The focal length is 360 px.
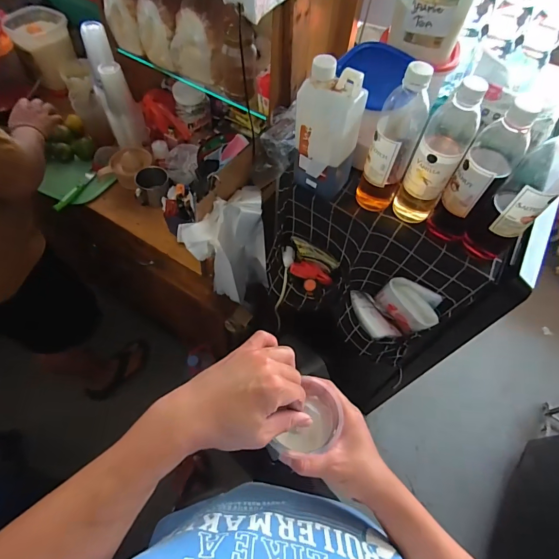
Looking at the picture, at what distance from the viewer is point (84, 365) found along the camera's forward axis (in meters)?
1.482

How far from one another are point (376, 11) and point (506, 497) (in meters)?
1.650

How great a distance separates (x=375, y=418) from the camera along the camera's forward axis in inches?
58.98

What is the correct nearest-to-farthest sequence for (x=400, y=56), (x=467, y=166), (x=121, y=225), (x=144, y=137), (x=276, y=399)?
(x=276, y=399) < (x=467, y=166) < (x=400, y=56) < (x=121, y=225) < (x=144, y=137)

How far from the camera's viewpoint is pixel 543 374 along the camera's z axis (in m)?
1.666

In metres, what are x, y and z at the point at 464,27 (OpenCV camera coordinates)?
(0.357, -0.484, 0.684)

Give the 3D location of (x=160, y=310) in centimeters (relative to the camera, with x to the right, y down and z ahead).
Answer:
(-53.1, 14.0, 161.1)

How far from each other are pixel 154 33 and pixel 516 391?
76.84 inches

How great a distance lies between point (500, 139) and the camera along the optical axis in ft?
1.507

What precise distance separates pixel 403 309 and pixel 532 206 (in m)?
0.264

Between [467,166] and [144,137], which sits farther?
[144,137]

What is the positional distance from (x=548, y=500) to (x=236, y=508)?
1.350 metres

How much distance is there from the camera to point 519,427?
5.162ft

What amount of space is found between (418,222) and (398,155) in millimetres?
147

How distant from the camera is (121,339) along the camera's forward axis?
155.0cm

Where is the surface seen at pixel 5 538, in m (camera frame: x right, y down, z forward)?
(-0.226, 0.213, 0.300)

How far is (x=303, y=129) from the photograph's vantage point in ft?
1.798

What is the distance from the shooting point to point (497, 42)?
0.700m

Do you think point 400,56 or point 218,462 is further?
point 218,462

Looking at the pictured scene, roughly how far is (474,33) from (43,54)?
1227 mm

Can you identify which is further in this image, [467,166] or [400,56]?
[400,56]

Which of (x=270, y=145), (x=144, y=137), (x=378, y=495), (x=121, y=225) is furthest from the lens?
(x=144, y=137)

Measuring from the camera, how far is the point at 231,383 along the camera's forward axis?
32.0 centimetres
